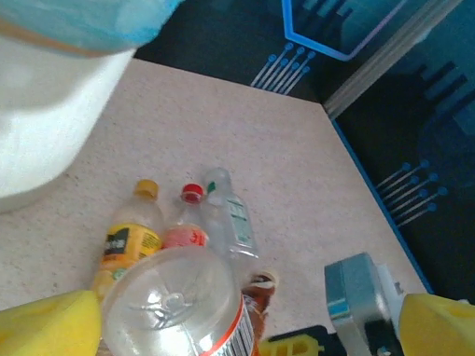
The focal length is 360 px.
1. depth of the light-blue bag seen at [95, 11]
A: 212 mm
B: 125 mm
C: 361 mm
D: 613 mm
A
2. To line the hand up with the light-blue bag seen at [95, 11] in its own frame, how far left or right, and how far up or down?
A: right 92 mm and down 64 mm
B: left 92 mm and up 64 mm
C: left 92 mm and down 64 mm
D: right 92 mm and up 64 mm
B
